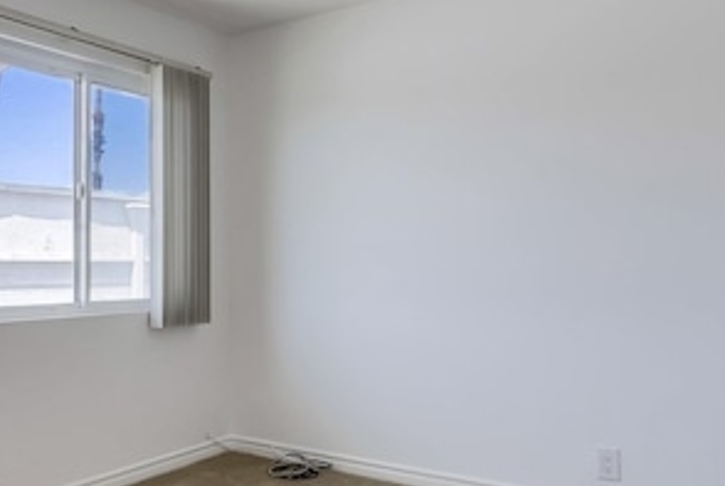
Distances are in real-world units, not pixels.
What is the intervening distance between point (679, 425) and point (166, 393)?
2385 mm

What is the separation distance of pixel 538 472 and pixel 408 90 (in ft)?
6.16

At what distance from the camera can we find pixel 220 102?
13.6 feet

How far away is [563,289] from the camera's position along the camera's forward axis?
323 cm

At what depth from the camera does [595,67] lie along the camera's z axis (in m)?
3.19

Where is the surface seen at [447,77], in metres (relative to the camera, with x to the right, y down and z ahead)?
(0.39, -0.78, 3.52)

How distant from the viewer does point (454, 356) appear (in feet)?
11.4

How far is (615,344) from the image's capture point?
3.12 m

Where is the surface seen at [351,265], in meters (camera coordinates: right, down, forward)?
(-0.07, 0.12, 3.77)

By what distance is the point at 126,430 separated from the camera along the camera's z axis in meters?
3.46

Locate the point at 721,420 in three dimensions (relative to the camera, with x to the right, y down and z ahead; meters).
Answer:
(1.36, 0.69, 2.93)

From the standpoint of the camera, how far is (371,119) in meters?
3.72

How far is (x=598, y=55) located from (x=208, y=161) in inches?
79.5

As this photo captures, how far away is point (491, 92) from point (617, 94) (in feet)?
1.77

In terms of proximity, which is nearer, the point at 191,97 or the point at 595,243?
the point at 595,243

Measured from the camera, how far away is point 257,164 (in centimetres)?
408

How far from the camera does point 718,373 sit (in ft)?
9.63

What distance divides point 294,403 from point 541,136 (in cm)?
187

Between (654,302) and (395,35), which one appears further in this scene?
(395,35)

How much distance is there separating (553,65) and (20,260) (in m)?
2.49

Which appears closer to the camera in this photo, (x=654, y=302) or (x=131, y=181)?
(x=654, y=302)
